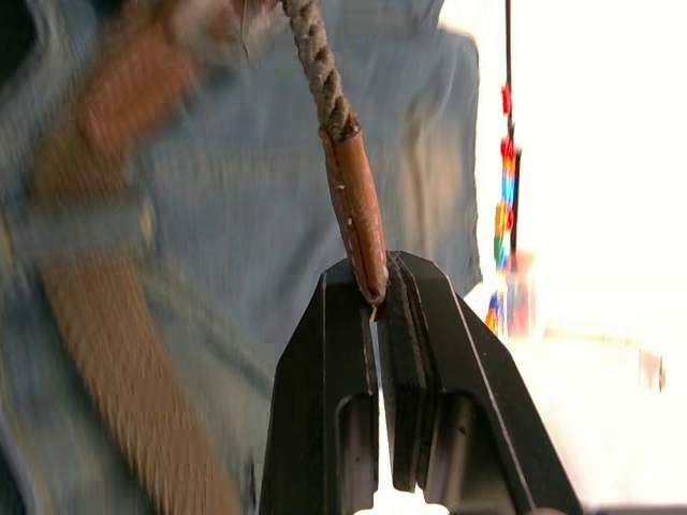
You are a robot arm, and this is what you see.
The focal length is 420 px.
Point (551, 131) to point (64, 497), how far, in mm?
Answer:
roughly 690 mm
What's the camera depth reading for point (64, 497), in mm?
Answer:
141 mm, roughly.
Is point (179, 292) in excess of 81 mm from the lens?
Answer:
Yes
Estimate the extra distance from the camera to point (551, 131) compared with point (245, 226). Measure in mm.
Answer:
447 mm farther.
